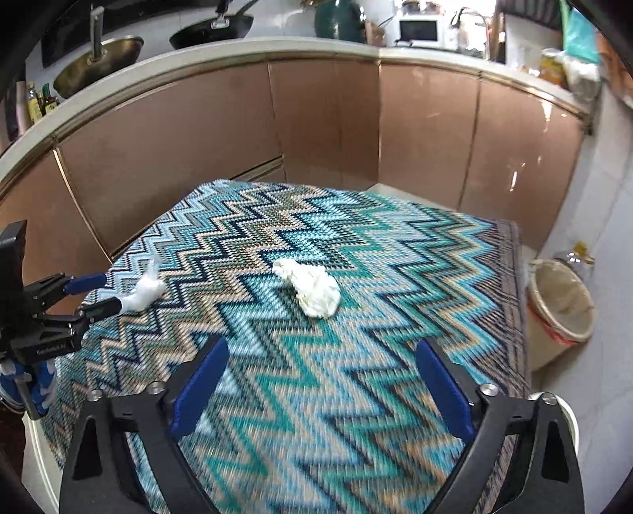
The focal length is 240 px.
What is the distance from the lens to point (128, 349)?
205 millimetres

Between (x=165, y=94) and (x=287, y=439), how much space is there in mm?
633

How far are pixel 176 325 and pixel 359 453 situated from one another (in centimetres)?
21.9

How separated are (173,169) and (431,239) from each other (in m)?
0.56

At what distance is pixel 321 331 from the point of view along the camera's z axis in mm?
218

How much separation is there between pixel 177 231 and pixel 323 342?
1.032 ft

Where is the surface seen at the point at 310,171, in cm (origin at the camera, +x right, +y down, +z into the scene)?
(-4.4, -35.2, 82.3)

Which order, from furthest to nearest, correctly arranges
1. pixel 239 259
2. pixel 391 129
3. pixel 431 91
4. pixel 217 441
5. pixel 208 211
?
pixel 391 129
pixel 431 91
pixel 208 211
pixel 239 259
pixel 217 441

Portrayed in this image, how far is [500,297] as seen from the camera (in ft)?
0.71

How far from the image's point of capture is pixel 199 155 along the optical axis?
1.634 feet

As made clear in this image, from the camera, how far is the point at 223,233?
33.7cm

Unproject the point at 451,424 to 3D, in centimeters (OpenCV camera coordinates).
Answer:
(4.8, 5.8, 6.8)

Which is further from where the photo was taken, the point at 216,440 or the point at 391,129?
the point at 391,129

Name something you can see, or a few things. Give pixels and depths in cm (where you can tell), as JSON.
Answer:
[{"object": "beige bin", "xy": [561, 308]}, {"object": "tissue", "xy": [312, 290], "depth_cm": 22.7}, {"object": "cloth", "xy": [316, 395], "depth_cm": 17.6}]

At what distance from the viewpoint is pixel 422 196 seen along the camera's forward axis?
43.09 inches

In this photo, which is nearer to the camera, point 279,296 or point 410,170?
point 279,296

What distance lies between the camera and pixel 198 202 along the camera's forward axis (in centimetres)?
41.5

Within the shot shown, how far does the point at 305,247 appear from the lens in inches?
11.75
